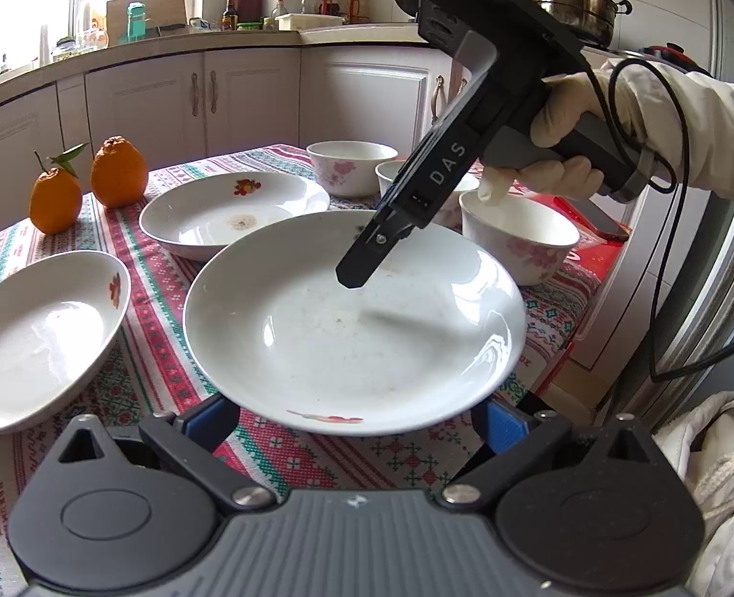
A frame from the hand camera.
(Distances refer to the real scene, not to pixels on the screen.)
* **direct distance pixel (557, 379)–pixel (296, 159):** 0.871 metres
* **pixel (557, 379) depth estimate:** 0.895 metres
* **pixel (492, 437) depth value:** 0.111 metres
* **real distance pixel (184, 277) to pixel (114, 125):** 0.901 metres
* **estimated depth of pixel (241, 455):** 0.149 metres
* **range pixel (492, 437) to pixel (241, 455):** 0.112 metres
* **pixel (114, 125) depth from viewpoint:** 0.750 metres
